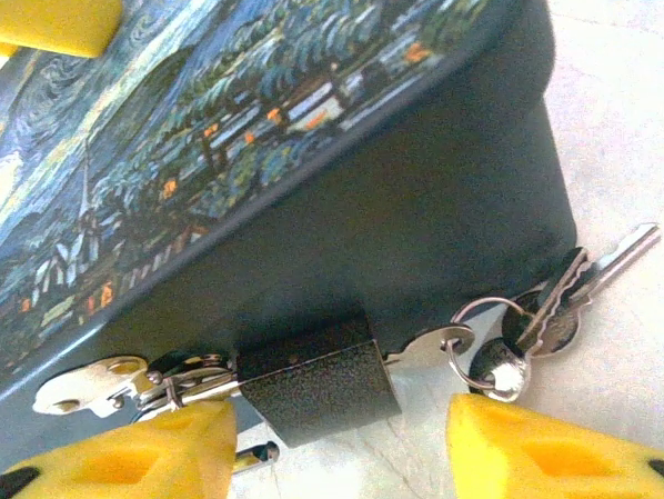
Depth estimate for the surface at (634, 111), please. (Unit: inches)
I'd say 4.1 inches.
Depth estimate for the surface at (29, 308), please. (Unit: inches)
I'd say 2.9 inches.
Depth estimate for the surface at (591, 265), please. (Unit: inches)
I'd say 3.8 inches.
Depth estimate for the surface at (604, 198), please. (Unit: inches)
I'd say 3.9 inches.
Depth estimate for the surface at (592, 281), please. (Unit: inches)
I'd say 3.7 inches.
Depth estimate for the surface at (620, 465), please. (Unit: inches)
I'd say 2.4 inches.
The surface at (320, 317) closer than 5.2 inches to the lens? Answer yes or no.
Yes
